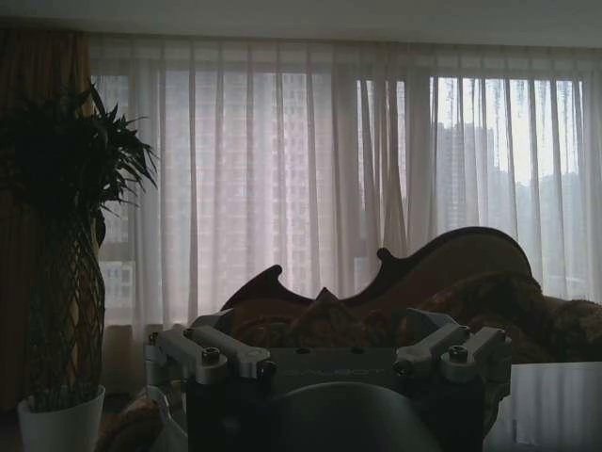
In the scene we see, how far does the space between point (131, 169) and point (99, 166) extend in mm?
290

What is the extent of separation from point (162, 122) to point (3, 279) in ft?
4.315

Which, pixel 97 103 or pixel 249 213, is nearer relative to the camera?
pixel 97 103

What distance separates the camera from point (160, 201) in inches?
94.45

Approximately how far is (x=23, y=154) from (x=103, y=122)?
34.5cm

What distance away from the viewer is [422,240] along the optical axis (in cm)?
252.4

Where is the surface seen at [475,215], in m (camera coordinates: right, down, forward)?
(1.217, -0.096, 2.575)

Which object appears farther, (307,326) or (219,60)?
(219,60)

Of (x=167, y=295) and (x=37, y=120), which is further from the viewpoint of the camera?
(x=167, y=295)

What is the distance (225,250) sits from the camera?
2420 millimetres

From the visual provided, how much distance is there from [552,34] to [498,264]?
1.582 m

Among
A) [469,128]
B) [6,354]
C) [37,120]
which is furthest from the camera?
[469,128]

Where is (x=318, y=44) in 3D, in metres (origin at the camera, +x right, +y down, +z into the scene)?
(0.113, -1.249, 2.497)

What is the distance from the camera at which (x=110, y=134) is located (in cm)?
164.5

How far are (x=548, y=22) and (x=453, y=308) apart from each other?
71.27 inches

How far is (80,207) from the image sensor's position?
5.381 feet

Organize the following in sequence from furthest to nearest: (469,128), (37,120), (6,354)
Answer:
(469,128) → (6,354) → (37,120)

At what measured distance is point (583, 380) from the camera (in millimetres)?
561

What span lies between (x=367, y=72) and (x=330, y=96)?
1.017 ft

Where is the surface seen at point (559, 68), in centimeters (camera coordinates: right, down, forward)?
(185.8, -115.7, 264.0)

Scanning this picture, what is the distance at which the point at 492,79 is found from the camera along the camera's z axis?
8.578ft

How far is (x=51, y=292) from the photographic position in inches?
61.93

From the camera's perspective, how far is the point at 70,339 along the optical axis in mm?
1863
